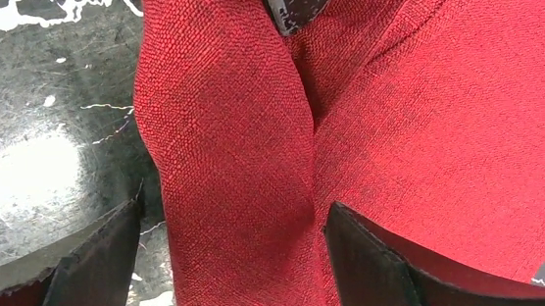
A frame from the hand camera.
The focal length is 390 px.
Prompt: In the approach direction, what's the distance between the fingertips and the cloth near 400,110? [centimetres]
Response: About 4.0cm.

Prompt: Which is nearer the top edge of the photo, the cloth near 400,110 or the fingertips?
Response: The cloth near 400,110 is closer to the top edge than the fingertips.

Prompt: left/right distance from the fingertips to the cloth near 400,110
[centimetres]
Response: Maybe 7.2cm right.

